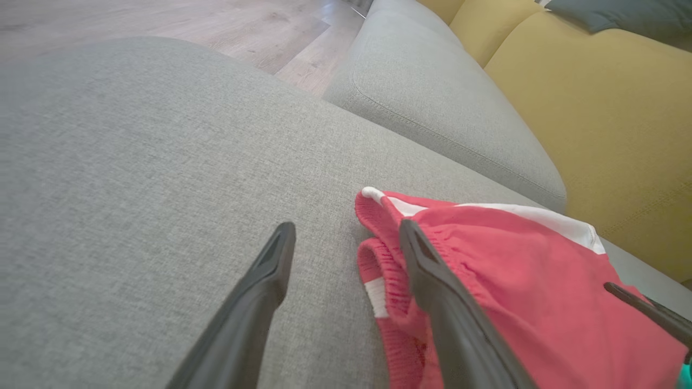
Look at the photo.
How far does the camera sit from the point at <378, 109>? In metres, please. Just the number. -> 0.458
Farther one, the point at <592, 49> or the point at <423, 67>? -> point at <592, 49>
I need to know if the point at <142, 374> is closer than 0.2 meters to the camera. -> Yep
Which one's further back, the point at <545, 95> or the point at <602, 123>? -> point at <545, 95>
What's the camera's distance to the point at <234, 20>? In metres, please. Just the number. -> 1.294
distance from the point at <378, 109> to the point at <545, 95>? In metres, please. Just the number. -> 0.699
